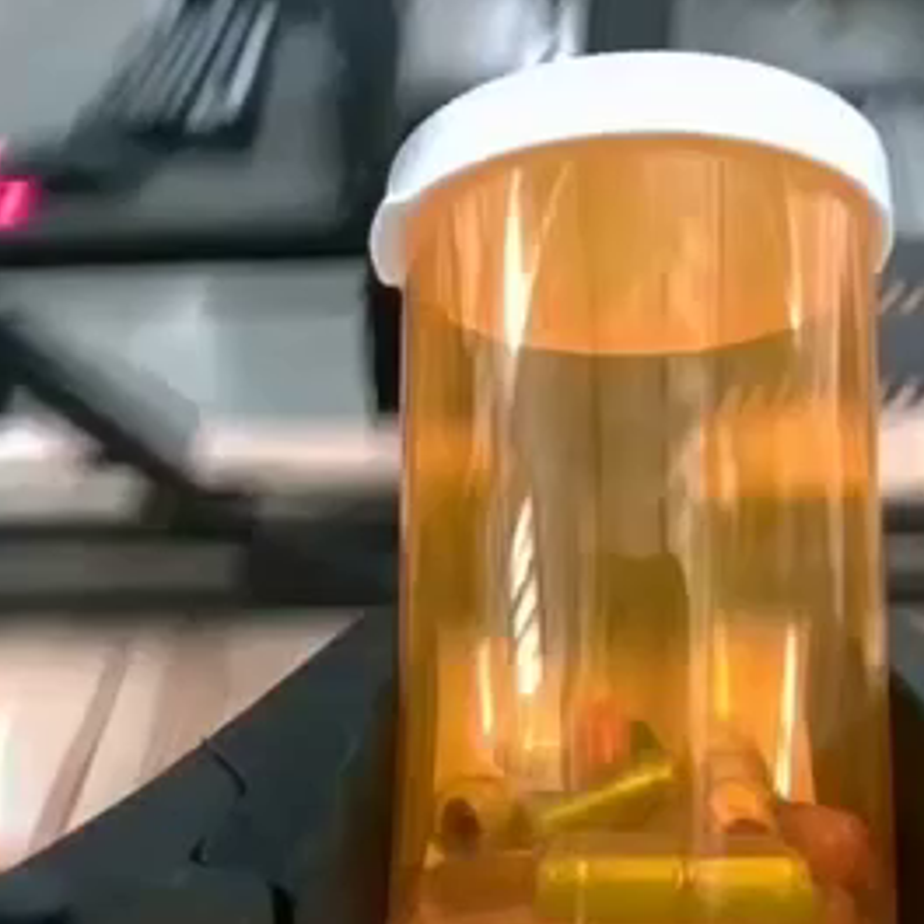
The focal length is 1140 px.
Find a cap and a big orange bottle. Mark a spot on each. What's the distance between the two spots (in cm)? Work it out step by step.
Cap: at (621, 92), depth ≈ 8.9 cm
Big orange bottle: at (635, 208), depth ≈ 8.8 cm
Gap in the image plane ≈ 0.9 cm
Depth gap = 8.9 - 8.8 = 0.1 cm
Total distance = sqrt(gap in the image plane^2 + depth gap^2) = sqrt(0.9^2 + 0.1^2) = 0.9 cm
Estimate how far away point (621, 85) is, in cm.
8.9
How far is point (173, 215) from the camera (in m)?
0.810
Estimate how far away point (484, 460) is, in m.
0.090
